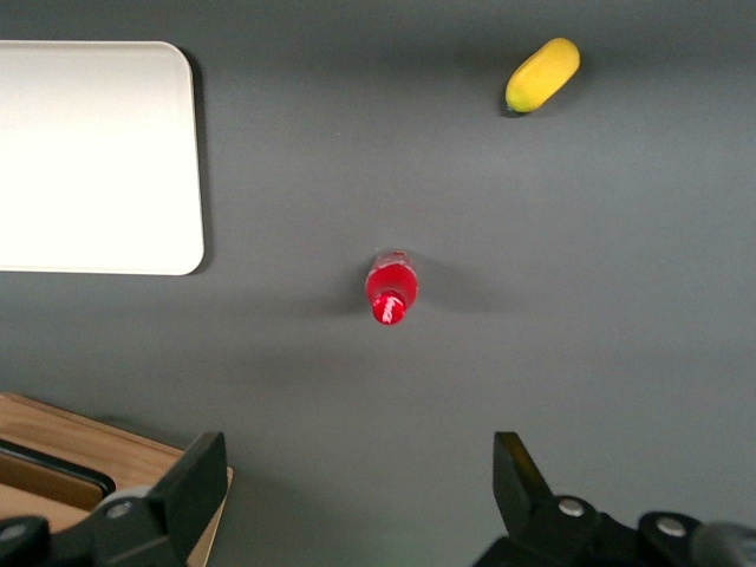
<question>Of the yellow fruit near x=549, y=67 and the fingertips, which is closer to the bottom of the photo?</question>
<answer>The fingertips.</answer>
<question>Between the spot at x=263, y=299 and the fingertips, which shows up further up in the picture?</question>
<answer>The spot at x=263, y=299.</answer>
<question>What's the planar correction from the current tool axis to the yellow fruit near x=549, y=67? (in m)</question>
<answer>0.18 metres right, 0.23 metres up.</answer>
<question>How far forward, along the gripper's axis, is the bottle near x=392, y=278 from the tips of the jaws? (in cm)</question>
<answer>Approx. 27 centimetres.</answer>
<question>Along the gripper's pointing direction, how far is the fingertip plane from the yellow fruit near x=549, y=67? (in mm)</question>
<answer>Approx. 333 millimetres.</answer>
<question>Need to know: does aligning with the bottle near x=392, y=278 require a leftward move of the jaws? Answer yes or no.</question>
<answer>No.</answer>
